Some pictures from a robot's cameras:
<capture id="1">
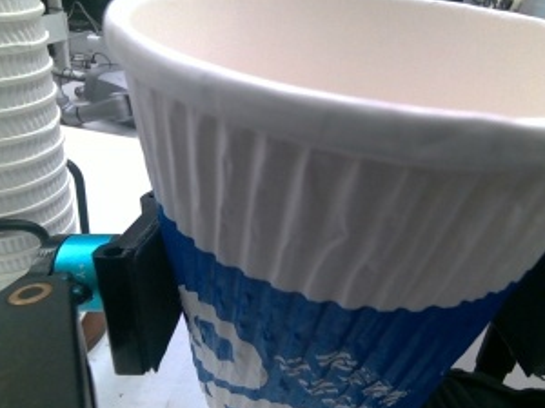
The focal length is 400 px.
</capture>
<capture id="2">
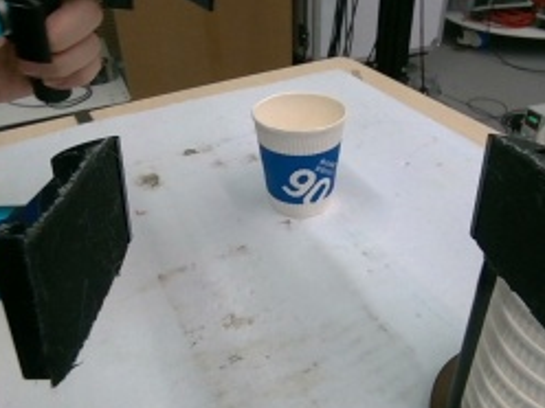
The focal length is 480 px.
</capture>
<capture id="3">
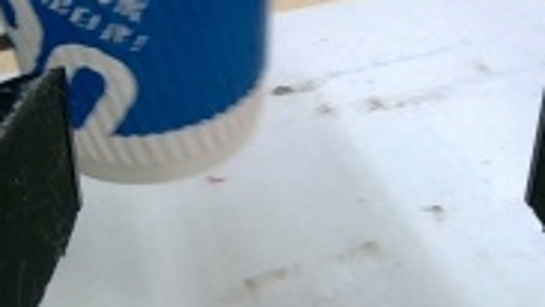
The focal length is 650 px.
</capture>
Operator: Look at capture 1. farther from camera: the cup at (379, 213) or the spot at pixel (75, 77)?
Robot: the spot at pixel (75, 77)
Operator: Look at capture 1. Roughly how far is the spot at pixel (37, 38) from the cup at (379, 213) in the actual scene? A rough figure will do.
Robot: 22cm
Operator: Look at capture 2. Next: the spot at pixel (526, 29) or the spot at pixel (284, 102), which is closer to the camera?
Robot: the spot at pixel (284, 102)
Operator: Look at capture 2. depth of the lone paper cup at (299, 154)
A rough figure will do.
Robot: 38cm
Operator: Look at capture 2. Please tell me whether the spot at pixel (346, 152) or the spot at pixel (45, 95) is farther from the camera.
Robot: the spot at pixel (346, 152)
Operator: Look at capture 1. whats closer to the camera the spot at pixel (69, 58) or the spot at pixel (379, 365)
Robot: the spot at pixel (379, 365)
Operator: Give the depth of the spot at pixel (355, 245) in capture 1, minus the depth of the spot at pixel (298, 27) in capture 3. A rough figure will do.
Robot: -54cm
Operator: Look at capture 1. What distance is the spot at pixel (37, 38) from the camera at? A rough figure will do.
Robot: 21cm
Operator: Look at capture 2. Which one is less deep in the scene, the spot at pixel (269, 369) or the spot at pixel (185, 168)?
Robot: the spot at pixel (269, 369)
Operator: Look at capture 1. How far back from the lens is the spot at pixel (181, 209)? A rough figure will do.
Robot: 7cm
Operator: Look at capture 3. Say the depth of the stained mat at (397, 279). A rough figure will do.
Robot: 34cm
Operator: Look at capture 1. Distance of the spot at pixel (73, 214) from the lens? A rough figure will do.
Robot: 27cm
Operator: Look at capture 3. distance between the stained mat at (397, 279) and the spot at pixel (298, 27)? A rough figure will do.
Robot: 32cm
